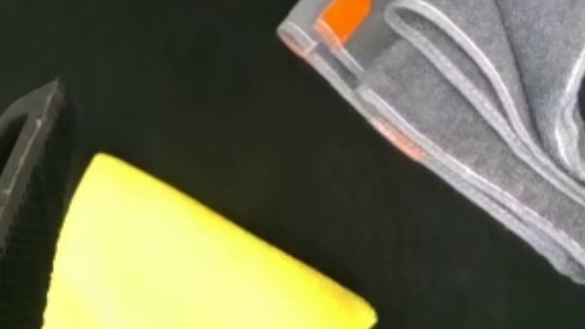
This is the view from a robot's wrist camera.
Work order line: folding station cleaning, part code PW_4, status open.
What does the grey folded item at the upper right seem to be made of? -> It seems to be made of soft fabric.
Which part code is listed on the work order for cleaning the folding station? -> PW_4
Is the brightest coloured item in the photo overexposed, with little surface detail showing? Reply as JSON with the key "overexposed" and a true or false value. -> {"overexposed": true}
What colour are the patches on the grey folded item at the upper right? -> The grey folded item has orange patches on it.
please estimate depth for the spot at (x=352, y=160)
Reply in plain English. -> The camera is 329 mm from the spot at (x=352, y=160).
